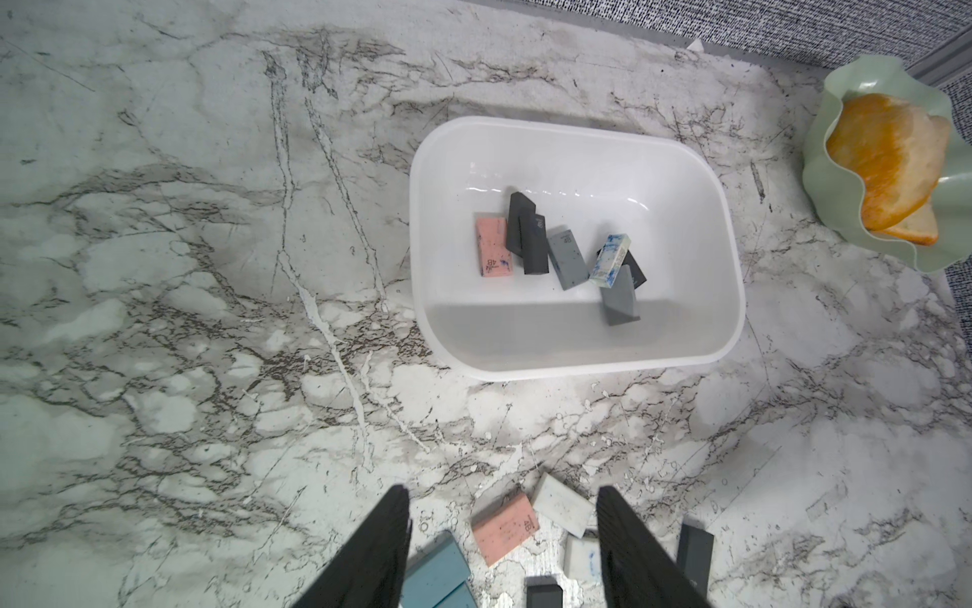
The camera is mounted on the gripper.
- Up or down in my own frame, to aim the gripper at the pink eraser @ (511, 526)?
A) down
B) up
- A)
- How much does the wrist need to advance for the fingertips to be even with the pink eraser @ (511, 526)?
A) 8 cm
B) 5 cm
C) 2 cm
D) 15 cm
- A)
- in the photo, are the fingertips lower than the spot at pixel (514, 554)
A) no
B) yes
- A)
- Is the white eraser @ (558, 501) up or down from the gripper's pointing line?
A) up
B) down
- B)
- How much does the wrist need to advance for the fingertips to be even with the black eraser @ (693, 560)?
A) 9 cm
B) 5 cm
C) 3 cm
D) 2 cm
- A)
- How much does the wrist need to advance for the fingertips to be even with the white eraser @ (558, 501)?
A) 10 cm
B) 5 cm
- A)
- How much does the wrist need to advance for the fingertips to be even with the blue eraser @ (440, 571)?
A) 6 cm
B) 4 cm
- A)
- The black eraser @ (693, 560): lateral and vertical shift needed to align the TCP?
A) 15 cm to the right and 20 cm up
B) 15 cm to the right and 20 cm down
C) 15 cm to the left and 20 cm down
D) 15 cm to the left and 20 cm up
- B)
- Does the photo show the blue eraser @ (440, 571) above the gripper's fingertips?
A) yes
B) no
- B)
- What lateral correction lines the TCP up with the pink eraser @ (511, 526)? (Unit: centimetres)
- 1 cm to the right.
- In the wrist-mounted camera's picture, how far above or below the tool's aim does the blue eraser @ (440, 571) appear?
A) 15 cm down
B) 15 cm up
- A)
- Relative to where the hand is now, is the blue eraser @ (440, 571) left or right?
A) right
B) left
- B)
